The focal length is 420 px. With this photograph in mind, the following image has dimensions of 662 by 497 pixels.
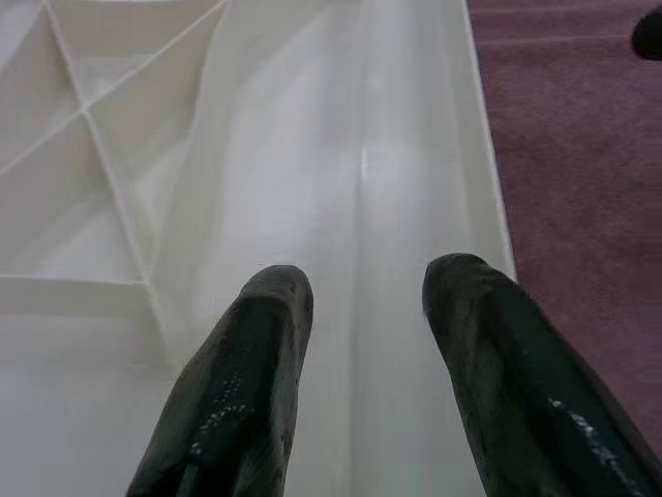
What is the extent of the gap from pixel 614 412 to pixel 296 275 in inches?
2.29

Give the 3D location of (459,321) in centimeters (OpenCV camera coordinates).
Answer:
(2.3, 1.4, 7.7)

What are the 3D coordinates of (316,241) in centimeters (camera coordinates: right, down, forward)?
(-0.6, -0.2, 14.3)

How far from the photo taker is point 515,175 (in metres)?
0.203

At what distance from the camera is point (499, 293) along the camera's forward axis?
72mm

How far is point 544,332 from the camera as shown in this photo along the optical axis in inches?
2.51

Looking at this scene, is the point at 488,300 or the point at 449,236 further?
the point at 449,236

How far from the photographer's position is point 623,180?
0.694 ft

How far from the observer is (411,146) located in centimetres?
17.5

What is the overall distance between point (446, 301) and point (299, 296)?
0.029 meters

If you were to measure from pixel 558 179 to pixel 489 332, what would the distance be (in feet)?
0.568

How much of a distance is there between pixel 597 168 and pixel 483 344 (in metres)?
0.192

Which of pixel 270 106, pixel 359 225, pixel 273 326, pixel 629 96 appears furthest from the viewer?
pixel 629 96

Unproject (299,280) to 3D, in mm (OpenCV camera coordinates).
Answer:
(-7, 7, 88)

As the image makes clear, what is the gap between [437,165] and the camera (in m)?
0.174

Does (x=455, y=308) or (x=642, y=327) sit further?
(x=642, y=327)

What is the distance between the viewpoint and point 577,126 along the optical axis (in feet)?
0.760

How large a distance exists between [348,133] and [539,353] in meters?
0.117

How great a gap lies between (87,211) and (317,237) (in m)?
0.079

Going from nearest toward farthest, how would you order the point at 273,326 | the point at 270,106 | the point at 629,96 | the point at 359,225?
the point at 273,326 < the point at 359,225 < the point at 270,106 < the point at 629,96

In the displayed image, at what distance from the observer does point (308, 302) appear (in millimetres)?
90

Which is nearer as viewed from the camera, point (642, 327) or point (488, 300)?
point (488, 300)

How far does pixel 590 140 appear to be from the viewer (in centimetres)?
22.6
